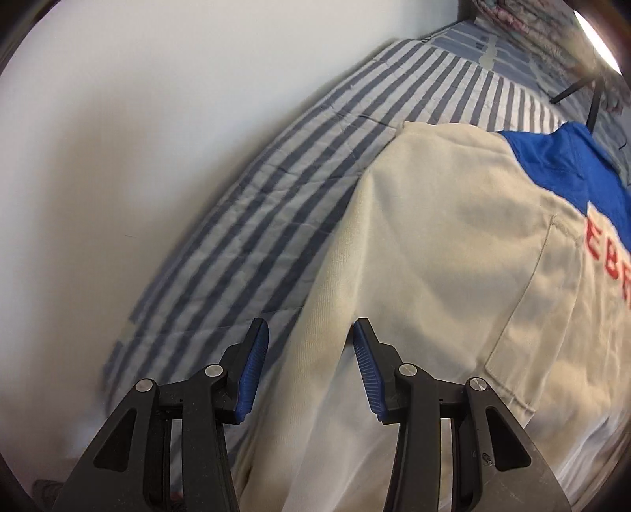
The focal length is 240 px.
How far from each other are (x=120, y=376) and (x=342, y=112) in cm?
40.1

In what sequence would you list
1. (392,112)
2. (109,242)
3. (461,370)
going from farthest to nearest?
1. (392,112)
2. (109,242)
3. (461,370)

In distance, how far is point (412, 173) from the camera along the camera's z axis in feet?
0.531

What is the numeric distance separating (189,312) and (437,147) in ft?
0.863

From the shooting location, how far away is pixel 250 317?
19.4cm

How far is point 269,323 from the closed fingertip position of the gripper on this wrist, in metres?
0.070

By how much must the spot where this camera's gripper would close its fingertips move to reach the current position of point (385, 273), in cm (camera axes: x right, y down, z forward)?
(4.5, -2.9, 1.6)

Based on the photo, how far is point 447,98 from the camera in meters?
0.256

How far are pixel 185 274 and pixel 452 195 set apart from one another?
0.790 feet

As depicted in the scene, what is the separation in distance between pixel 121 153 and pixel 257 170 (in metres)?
0.141

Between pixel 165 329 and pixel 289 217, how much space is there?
162 mm

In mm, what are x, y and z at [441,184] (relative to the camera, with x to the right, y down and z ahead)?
(98, -58, 159)

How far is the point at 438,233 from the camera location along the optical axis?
0.149 meters

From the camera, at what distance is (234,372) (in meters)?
0.075

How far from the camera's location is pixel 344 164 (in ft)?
0.755

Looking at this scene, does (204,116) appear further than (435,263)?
Yes

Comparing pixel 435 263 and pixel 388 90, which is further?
pixel 388 90

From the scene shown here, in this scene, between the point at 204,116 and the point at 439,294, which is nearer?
the point at 439,294

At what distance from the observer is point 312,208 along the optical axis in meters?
0.218

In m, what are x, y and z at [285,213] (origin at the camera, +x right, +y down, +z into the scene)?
(-0.024, -0.044, 0.220)

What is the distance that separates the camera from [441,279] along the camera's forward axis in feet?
0.460

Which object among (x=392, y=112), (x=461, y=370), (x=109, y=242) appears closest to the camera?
(x=461, y=370)

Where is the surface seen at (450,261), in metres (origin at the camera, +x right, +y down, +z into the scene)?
(0.091, 0.000, 0.141)

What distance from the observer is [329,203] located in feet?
0.713

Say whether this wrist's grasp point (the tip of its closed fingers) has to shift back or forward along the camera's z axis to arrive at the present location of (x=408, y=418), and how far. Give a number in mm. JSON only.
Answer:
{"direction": "back", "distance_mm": 75}

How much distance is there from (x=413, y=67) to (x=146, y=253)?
0.484m

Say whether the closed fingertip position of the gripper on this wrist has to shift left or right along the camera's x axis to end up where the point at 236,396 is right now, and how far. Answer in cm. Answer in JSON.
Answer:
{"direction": "left", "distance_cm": 2.5}
